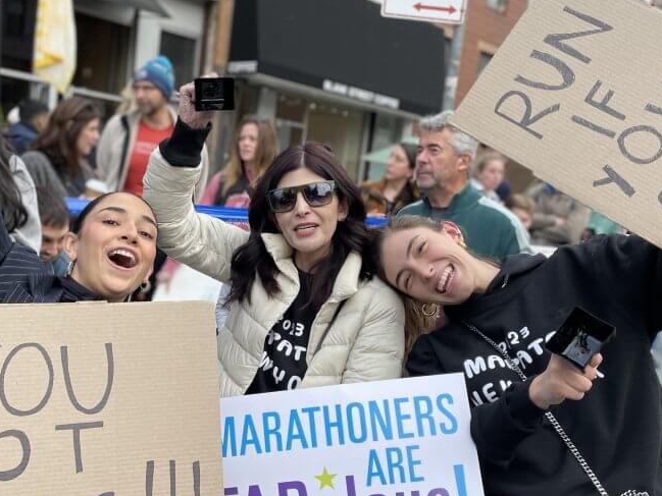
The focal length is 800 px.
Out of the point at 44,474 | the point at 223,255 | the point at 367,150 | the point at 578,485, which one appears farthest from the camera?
the point at 367,150

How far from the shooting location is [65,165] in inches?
192

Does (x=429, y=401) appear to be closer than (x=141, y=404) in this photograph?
No

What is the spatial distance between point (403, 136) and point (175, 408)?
16.3 m

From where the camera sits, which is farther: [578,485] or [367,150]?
[367,150]

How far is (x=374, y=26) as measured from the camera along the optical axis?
15.2m

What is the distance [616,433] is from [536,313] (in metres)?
0.35

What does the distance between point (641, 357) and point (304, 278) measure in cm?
91

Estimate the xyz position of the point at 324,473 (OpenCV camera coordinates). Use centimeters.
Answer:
(-2, 58, 207)

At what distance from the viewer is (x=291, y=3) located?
1338cm

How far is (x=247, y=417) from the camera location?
2095mm

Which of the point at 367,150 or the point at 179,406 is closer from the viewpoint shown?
the point at 179,406

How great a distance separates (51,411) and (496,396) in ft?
3.61

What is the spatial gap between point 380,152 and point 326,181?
8014 millimetres

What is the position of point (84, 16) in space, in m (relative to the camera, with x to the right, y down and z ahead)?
(-3.77, -3.53, 12.13)

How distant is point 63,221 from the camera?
147 inches

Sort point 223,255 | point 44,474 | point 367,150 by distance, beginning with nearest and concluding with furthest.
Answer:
point 44,474
point 223,255
point 367,150

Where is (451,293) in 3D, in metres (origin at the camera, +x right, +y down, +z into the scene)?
(0.31, 0.12, 2.07)

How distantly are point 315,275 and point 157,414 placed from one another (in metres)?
0.72

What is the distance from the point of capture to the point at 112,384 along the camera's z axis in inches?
65.8

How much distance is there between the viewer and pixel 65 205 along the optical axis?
151 inches

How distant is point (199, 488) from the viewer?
1.70 meters

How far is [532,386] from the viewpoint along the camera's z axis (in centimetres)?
177
